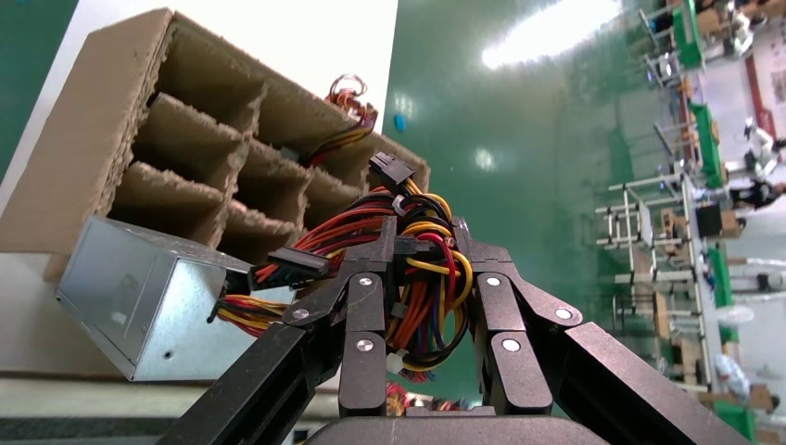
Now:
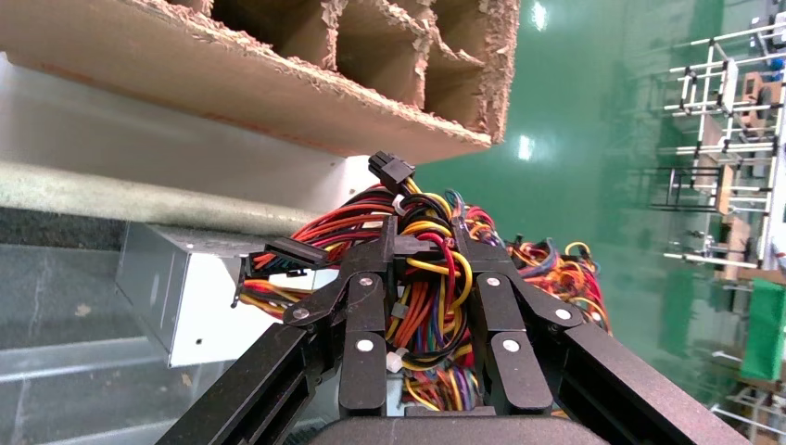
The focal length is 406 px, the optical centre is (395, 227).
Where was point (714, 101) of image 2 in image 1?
[635, 236]
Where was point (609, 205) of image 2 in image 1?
hidden
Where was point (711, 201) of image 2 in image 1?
[652, 326]
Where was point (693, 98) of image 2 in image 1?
[619, 234]
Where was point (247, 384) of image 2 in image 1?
on the gripper
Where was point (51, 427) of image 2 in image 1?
out of view
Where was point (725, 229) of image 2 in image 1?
[676, 350]
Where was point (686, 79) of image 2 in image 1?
[609, 218]
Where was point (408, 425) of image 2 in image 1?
on the gripper
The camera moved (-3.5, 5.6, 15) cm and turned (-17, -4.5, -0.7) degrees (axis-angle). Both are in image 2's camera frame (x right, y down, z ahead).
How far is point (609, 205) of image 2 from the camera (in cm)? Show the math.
Same point in image 1: hidden, so can't triangulate
Depth ≈ 246.2 cm
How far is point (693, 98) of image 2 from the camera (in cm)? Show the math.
Same point in image 1: (619, 234)
Lens distortion: small
Corrected for the turn = (619, 234) rotated by (17, 4.5, 0.7) degrees = (674, 111)
Shift in x = 674 - 693 = -19 px
Pixels from centre = 674 - 395 = 279 px
Depth = (focal length · move right - pixels from centre · move ahead) / shift = (406 · (-3.5) - 279 · 15) / (-19) = (-1421 - 4185) / (-19) = -5606 / (-19) = 295.1 cm
